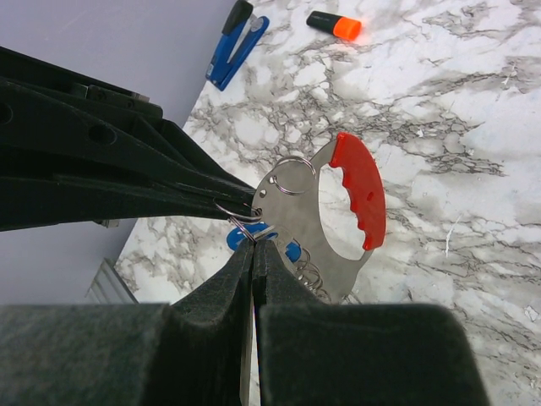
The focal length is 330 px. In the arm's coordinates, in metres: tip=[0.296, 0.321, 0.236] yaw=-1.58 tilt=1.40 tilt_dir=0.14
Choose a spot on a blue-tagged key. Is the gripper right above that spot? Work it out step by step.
Blue-tagged key: pixel (296, 247)
Spot straight below the gripper: (409, 307)
Offset right in the image ≈ -0.002 m
Offset up in the image ≈ 0.009 m
Image right, in the arm's axes = (cos(yaw), sin(yaw)) = (cos(-1.58), sin(-1.58)) = (-0.009, -1.000)
Image up, in the arm's axes = (-sin(yaw), cos(yaw)) = (1.000, -0.009)
Move = offset right * image right + offset up * image up = -0.002 * (-0.009, -1.000) + 0.009 * (1.000, -0.009) = (0.009, 0.002) m
Target = tip + move = (0.296, 0.321) + (0.009, 0.002) = (0.305, 0.323) m
Length of the move = sqrt(0.009^2 + 0.002^2) = 0.009 m
Lined up (within 0.02 m)? 0.009 < 0.02, so yes
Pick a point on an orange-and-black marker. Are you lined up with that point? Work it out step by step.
Orange-and-black marker: pixel (342, 27)
Spot straight below the gripper: (409, 307)
Offset right in the image ≈ -0.009 m
Offset up in the image ≈ 0.365 m
Image right, in the arm's axes = (cos(yaw), sin(yaw)) = (cos(-1.58), sin(-1.58)) = (-0.009, -1.000)
Image up, in the arm's axes = (-sin(yaw), cos(yaw)) = (1.000, -0.009)
Move = offset right * image right + offset up * image up = -0.009 * (-0.009, -1.000) + 0.365 * (1.000, -0.009) = (0.365, 0.006) m
Target = tip + move = (0.296, 0.321) + (0.365, 0.006) = (0.661, 0.327) m
Length of the move = sqrt(0.365^2 + 0.006^2) = 0.365 m
Lined up (within 0.02 m)? 0.365 >= 0.02, so no
